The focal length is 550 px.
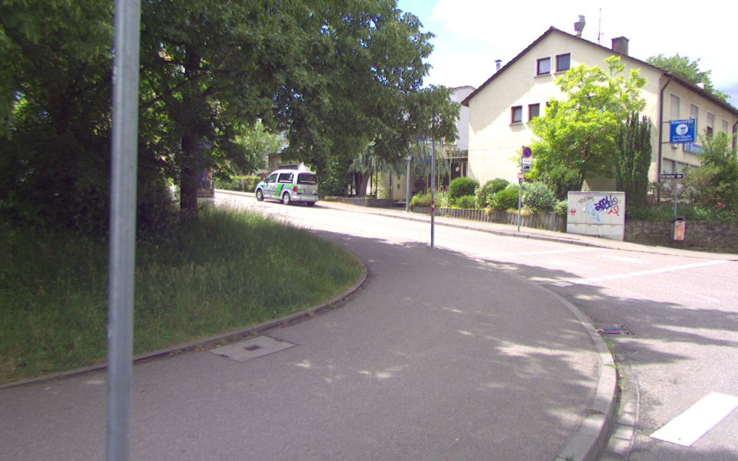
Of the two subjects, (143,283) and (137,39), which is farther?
(143,283)

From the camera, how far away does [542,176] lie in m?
23.1

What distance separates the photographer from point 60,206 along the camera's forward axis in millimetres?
8659

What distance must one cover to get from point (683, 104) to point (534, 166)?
8415 millimetres

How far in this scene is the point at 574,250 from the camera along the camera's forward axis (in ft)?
55.0

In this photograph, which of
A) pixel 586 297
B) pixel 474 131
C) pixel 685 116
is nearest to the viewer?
pixel 586 297

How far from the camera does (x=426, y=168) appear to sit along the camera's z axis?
31525mm

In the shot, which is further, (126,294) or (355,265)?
(355,265)

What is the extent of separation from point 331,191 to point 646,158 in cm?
1720

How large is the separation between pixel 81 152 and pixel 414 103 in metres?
6.03

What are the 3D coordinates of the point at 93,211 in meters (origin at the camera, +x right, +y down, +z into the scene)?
(-4.58, -0.30, 8.90)

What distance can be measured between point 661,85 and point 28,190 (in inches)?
1001

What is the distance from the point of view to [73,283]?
707 cm

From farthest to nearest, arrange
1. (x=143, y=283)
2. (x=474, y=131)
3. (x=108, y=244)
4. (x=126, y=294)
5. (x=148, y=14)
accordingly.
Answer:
(x=474, y=131), (x=108, y=244), (x=143, y=283), (x=126, y=294), (x=148, y=14)

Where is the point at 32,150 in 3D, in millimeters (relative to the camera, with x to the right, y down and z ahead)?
(-5233, -1202, 8275)

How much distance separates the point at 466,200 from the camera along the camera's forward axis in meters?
26.1

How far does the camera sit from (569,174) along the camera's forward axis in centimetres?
2260

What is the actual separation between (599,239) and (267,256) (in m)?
15.2

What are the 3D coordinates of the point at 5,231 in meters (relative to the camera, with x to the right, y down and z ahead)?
(-5.49, 0.02, 8.02)

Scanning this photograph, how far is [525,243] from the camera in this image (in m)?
17.5

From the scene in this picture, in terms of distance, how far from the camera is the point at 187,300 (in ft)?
20.9

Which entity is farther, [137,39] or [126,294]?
[126,294]

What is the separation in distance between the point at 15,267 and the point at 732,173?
24.1m
